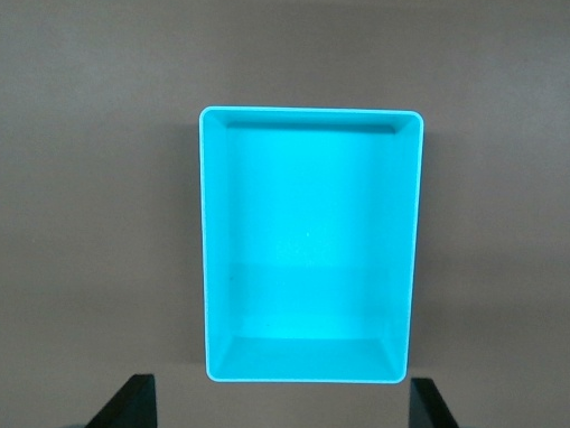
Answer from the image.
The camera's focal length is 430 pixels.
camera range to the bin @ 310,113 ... 48.7cm
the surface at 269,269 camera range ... 58.5cm
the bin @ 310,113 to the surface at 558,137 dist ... 33.2cm
